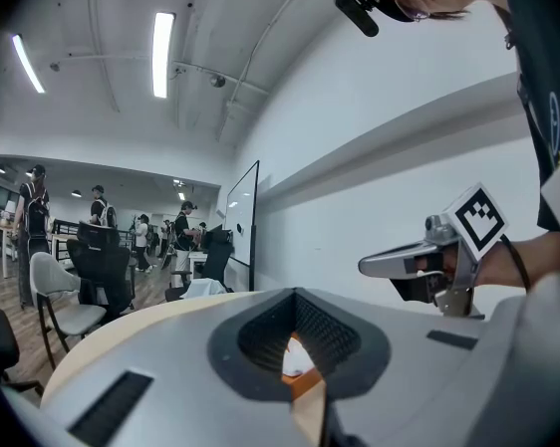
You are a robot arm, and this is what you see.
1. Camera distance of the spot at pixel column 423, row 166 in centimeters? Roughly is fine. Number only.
44
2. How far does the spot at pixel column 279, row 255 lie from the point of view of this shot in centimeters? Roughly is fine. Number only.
137
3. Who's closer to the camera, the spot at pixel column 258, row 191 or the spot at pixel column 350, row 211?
spot at pixel column 350, row 211
